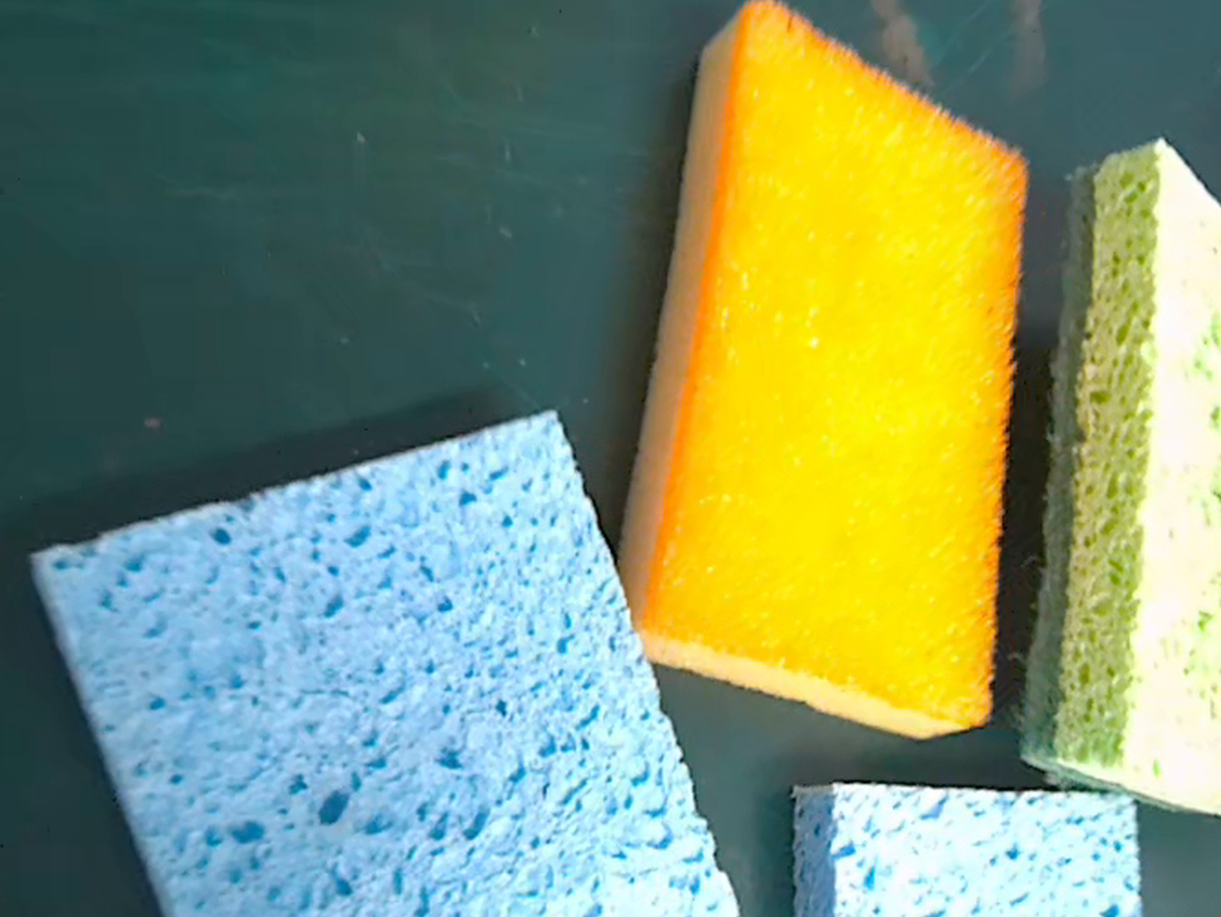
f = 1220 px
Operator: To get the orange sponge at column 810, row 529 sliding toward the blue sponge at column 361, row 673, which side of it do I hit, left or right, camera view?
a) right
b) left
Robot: a
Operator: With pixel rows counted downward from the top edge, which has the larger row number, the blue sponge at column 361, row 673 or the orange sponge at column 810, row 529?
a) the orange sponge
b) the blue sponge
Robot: b
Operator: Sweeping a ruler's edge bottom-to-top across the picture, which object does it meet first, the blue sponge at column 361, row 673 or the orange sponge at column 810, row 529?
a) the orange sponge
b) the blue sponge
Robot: b
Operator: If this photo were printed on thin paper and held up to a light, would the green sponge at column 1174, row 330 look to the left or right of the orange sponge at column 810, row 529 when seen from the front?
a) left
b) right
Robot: b
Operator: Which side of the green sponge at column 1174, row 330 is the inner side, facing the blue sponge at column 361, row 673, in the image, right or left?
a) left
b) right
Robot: a
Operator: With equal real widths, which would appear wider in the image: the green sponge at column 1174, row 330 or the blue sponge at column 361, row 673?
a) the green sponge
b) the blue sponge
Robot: b
